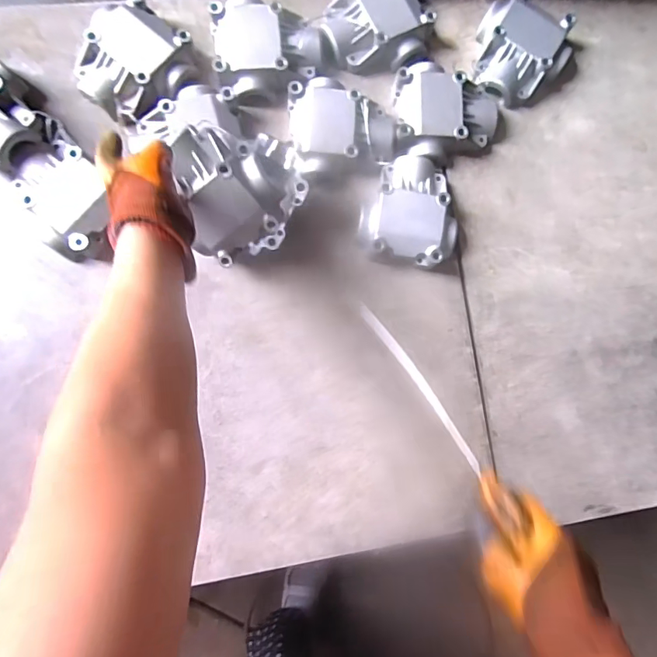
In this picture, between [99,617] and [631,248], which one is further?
[631,248]

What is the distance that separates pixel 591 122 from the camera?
2.289 ft

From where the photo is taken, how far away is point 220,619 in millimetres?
970

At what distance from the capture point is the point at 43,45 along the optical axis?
666mm

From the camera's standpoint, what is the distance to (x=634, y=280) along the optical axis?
26.17 inches

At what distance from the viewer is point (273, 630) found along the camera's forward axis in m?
0.807

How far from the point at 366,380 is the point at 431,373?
9.2cm

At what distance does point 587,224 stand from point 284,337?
1.580ft

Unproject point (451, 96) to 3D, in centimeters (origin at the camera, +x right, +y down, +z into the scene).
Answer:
(17.1, -32.0, 64.2)

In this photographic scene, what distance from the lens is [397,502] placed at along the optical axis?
64.3 cm

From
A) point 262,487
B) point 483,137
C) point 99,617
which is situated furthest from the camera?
point 483,137

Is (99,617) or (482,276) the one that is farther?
(482,276)

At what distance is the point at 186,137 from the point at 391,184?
261 mm

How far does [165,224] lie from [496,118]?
0.511m

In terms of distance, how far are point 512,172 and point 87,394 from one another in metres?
0.645

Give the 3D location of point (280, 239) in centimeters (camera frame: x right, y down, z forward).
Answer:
(-6.1, -11.5, 60.4)

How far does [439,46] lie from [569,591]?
2.352 feet

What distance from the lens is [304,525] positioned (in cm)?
59.8

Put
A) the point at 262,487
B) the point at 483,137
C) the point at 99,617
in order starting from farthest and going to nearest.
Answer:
the point at 483,137
the point at 262,487
the point at 99,617

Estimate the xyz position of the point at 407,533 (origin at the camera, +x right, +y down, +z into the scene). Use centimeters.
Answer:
(11.4, 29.6, 64.2)

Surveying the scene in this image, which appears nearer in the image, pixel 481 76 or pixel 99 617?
pixel 99 617

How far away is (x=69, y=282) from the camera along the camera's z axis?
64.1 cm

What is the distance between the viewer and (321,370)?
24.78 inches
